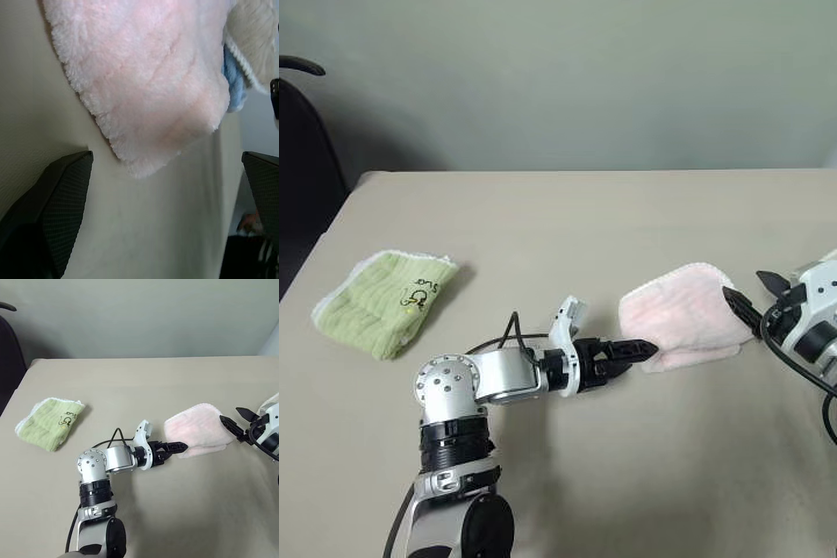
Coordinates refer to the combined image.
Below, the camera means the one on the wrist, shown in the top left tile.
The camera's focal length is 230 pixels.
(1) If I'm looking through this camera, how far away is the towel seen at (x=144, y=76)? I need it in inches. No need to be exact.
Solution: 4 inches
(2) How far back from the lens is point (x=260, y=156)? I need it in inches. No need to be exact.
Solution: 3 inches
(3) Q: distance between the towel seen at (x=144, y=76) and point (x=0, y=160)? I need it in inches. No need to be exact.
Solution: 2 inches
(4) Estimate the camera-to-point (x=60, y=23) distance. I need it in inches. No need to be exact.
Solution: 3 inches
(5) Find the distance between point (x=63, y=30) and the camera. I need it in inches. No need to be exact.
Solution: 3 inches
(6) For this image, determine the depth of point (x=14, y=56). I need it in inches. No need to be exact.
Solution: 3 inches
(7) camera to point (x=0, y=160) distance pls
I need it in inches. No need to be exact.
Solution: 3 inches
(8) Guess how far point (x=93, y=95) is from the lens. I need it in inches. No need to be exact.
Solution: 4 inches
